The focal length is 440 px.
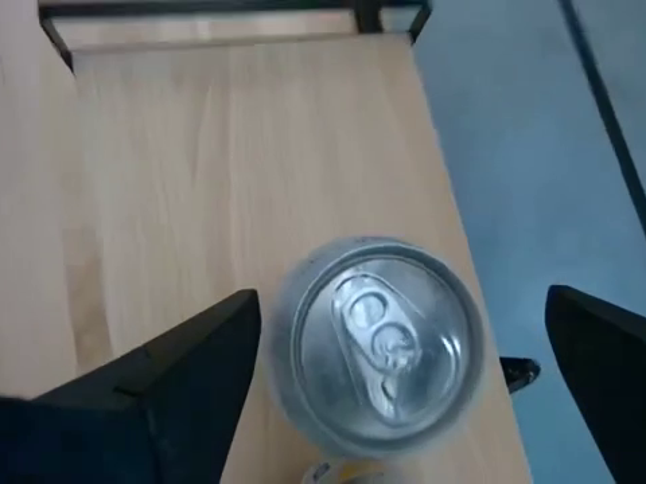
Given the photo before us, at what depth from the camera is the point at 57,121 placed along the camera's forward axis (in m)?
0.380

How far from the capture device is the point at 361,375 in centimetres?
11.2

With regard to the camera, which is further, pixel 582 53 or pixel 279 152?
pixel 582 53

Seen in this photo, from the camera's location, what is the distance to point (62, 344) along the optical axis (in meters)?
0.344

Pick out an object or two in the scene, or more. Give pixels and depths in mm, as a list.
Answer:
- canned beverage [380, 342]: 114 mm

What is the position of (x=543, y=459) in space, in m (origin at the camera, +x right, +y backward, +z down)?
(0.640, -1.210, 0.633)

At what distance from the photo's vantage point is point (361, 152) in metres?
0.258

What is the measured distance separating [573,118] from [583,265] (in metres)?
0.539

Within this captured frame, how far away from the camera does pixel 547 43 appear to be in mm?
1550

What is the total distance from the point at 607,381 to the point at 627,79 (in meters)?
1.989

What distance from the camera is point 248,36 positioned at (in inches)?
10.61

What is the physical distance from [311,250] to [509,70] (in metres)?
1.543

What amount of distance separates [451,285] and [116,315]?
6.63 inches

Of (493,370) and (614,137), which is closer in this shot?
(493,370)

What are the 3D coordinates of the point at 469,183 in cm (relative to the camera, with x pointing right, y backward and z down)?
(46.6, -135.7, -18.7)

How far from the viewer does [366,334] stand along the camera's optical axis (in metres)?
0.114

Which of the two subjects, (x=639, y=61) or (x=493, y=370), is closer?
(x=493, y=370)

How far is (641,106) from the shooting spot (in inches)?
61.59
